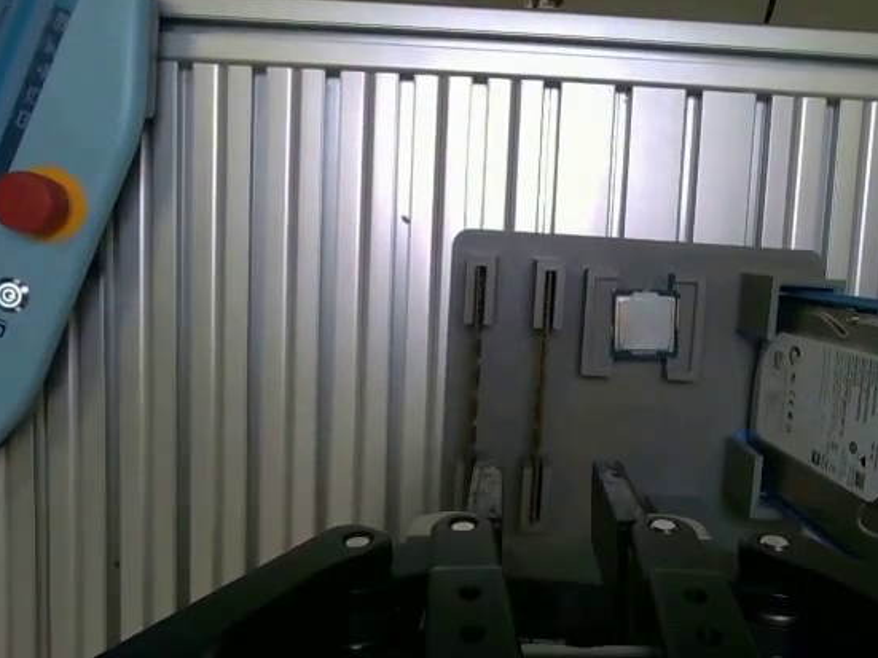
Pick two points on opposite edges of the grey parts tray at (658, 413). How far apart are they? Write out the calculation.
Real size ≈ 17.0 cm
Edge pixels: (447, 377), (749, 395)
Apparent size = sqrt((749 - 447)^2 + (395 - 377)^2) = 303 px
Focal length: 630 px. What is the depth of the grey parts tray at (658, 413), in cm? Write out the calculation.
Depth = focal length * real size / apparent size = 630 * 17.0 / 303 = 35.3 cm
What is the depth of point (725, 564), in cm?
11.5
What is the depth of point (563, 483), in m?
0.35
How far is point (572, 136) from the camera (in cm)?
34.7
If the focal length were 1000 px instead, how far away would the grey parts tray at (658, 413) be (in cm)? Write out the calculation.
Depth = focal length * real size / apparent size = 1000 * 17.0 / 303 = 56.1 cm
